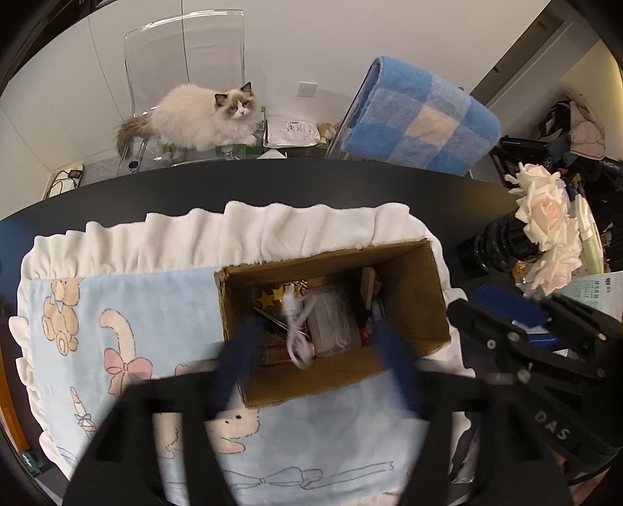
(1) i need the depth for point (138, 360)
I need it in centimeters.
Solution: 23.3 centimeters.
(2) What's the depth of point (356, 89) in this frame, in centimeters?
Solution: 97.0 centimeters.
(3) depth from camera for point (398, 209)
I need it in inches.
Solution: 13.9 inches.
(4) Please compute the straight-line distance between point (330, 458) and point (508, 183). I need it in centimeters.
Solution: 270.2 centimeters.
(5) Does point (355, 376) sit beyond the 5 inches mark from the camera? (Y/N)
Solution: Y.
